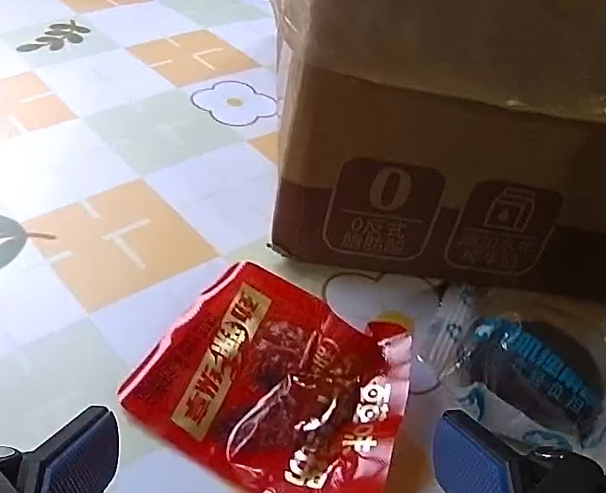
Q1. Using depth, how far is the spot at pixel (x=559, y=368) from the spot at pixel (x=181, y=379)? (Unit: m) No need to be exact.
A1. 0.12 meters.

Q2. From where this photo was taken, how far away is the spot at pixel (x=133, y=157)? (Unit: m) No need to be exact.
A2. 0.29 meters.

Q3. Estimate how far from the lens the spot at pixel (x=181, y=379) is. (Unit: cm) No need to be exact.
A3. 20 centimeters.

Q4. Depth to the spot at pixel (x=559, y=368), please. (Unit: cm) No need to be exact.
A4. 19 centimeters.

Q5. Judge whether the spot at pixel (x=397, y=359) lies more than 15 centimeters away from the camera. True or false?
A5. True.

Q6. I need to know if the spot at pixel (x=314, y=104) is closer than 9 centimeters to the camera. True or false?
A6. False.

